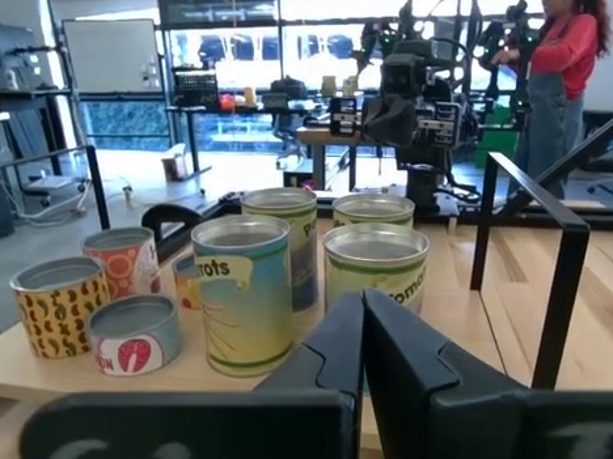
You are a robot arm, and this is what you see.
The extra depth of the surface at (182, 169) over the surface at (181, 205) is 320 cm.
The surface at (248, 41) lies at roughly 365 cm from the camera.
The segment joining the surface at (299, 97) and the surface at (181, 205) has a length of 322 cm.
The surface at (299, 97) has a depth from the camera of 372 cm.
